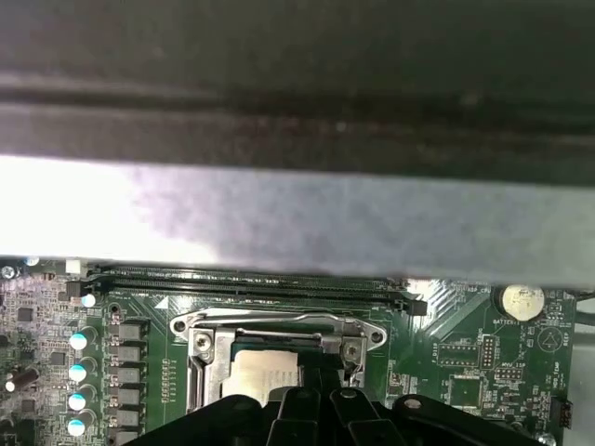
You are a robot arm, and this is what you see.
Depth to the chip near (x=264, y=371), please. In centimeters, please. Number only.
17.2
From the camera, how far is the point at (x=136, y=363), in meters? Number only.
0.176
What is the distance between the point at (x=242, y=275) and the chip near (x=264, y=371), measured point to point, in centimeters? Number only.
4.6
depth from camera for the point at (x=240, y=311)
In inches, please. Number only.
6.9
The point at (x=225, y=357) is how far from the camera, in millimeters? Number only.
172
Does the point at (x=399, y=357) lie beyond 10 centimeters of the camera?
yes
